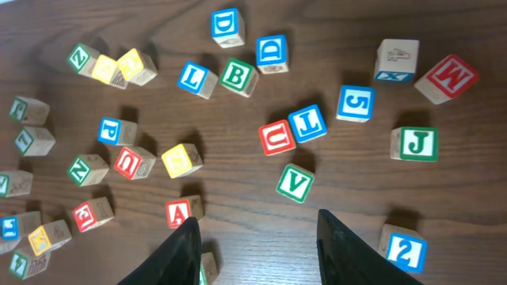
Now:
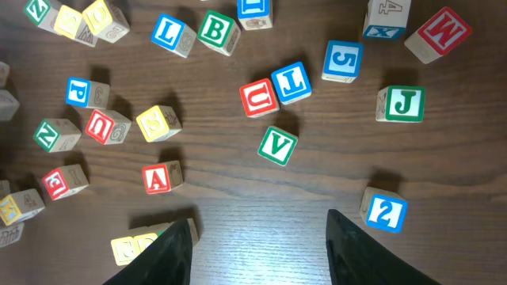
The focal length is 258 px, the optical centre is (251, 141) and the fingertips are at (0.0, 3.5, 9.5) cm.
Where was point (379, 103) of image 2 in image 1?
[393, 142]
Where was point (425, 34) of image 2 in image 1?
[434, 79]
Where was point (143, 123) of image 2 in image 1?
[168, 161]
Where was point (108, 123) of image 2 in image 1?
[136, 159]
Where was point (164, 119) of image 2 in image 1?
[187, 157]
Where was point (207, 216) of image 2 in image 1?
[226, 250]
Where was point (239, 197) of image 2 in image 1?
[258, 232]
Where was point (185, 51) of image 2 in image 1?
[208, 93]
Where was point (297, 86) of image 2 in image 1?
[313, 127]
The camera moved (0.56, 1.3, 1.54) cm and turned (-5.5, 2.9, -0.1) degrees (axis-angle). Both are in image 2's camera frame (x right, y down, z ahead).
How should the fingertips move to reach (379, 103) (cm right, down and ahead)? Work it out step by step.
Match in image 1: (393, 142)
Lens distortion: small
Corrected for the turn = (393, 142) rotated by (5.5, -2.9, 0.1) degrees = (377, 118)
Parallax in y = 118 - 103 = 15 px
Pixels from centre = 118 - 141 = -23 px
Depth = (focal length × move down - pixels from centre × move ahead) / parallax = (258 × 1.3 - (-23) × 1.54) / 15 = (335.4 - (-35.42)) / 15 = 370.82 / 15 = 24.7 cm
Right of the camera ≈ 12.4 cm
Down from the camera ≈ -3.7 cm
From the fingertips = (right, down, depth) - fingertips = (12.4, -3.7, 24.7) - (0.0, 3.5, 9.5) = (12.4, -7.2, 15.2) cm
If I closed now, would that point be between the fingertips? no
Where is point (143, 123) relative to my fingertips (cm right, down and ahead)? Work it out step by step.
Match in image 1: (168, 161)
Lens distortion: small
Corrected for the turn = (168, 161) rotated by (5.5, -2.9, 0.1) degrees = (154, 136)
Parallax in y = 136 - 123 = 13 px
Pixels from centre = 136 - 141 = -5 px
Depth = (focal length × move down - pixels from centre × move ahead) / parallax = (258 × 1.3 - (-5) × 1.54) / 13 = (335.4 - (-7.7)) / 13 = 343.1 / 13 = 26.4 cm
Right of the camera = (x - centre x) × depth / focal length = (143 - 251) × 26.4 / 258 = -11.1 cm
Down from the camera = (y - centre y) × depth / focal length = (123 - 141) × 26.4 / 258 = -1.8 cm
From the fingertips = (right, down, depth) - fingertips = (-11.1, -1.8, 26.4) - (0.0, 3.5, 9.5) = (-11.1, -5.3, 16.9) cm
If I closed now, would that point be between the fingertips? no
